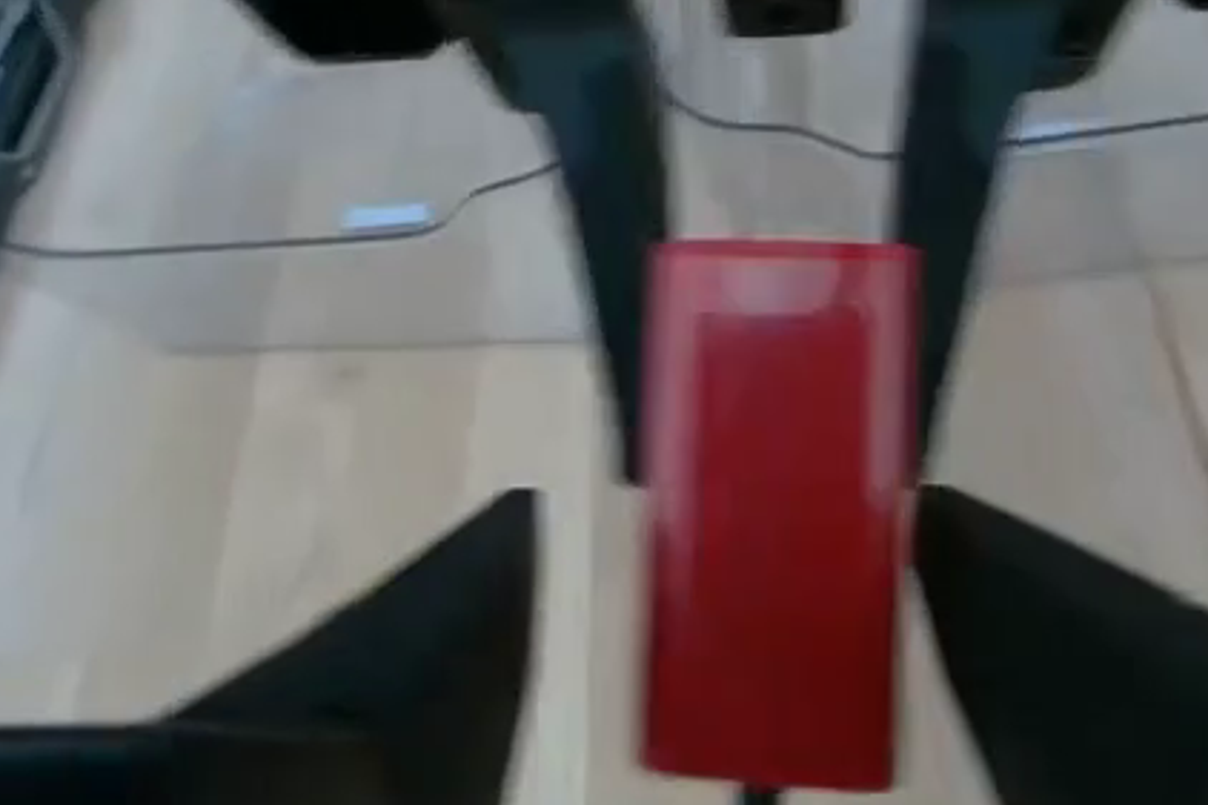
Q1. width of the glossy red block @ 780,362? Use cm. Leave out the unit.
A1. 2.7

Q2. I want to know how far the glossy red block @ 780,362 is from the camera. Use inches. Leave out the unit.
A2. 4.0

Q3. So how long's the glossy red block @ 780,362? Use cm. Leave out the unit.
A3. 5.8

